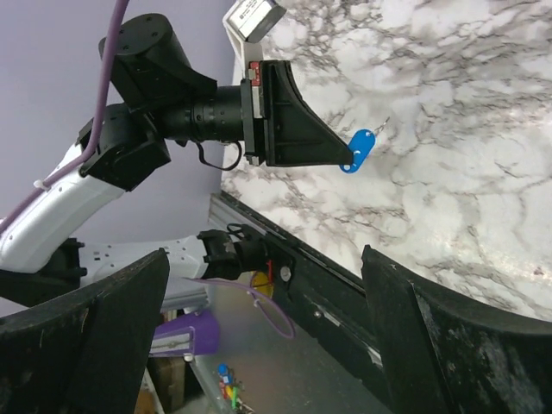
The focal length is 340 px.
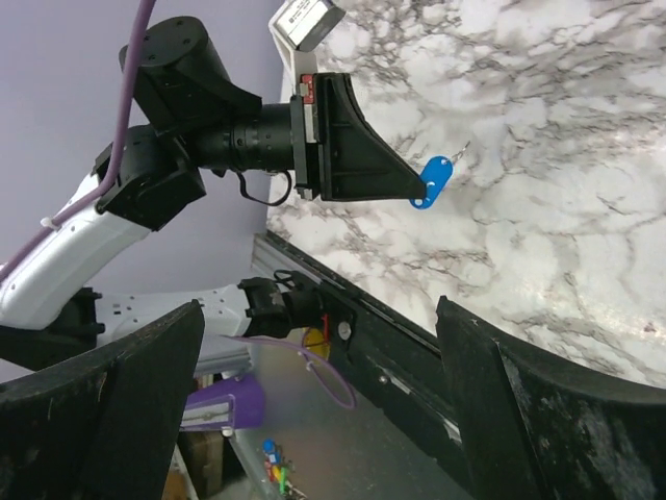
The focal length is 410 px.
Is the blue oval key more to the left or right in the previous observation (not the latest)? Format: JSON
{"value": "right"}
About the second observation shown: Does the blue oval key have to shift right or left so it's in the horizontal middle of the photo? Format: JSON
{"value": "left"}
